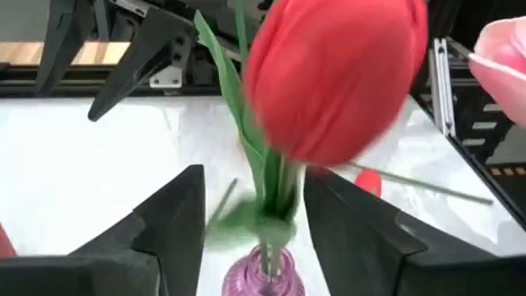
Query: What is the full left/right, up/down, forward/back move of the jaws toward the small pink vase?
Result: 1.8 centimetres right, 13.1 centimetres down and 9.2 centimetres forward.
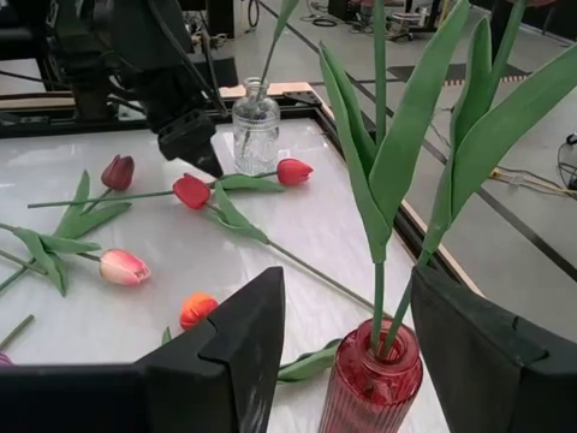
Query: What is the full left/right, up/down, forward/back move of the jaws toward the red vase?
Result: 1.9 centimetres right, 9.8 centimetres down and 6.5 centimetres forward.
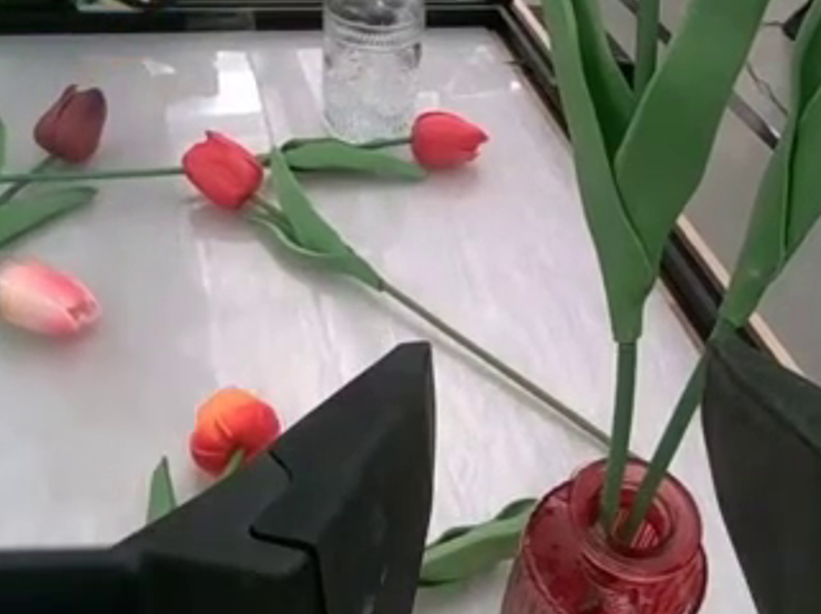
Query: What is the full left/right, up/down, forward/back move of the jaws toward the red vase?
Result: 1.6 centimetres right, 10.0 centimetres down and 6.7 centimetres forward.
